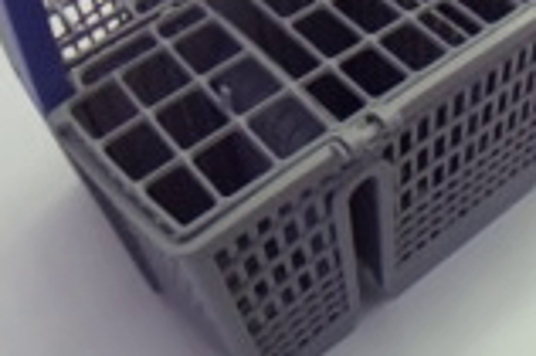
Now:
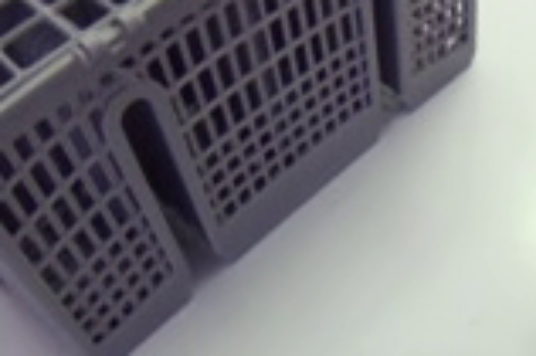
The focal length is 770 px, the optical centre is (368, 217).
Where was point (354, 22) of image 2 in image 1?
out of view
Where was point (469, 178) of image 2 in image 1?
out of view
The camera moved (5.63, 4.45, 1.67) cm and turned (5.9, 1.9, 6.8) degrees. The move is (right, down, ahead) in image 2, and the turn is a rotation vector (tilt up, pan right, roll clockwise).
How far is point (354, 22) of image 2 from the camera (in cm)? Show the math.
In image 1: out of view, so can't triangulate
Depth by eye ~ 25.7 cm
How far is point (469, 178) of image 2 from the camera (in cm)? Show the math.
In image 1: out of view, so can't triangulate
Depth by eye ~ 29.6 cm
